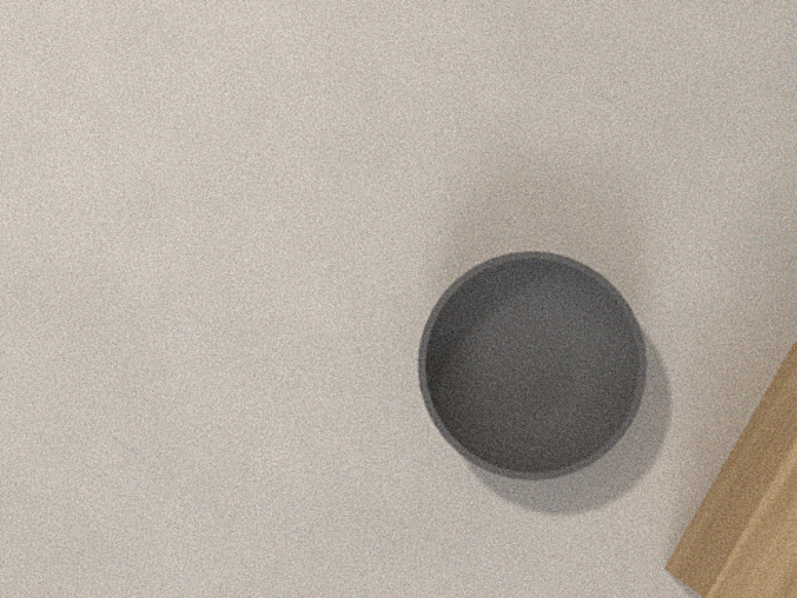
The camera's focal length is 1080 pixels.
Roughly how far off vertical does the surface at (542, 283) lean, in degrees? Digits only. 39
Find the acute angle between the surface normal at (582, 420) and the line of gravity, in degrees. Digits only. 45
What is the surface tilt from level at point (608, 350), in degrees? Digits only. 49
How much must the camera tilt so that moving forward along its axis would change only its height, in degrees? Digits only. 6
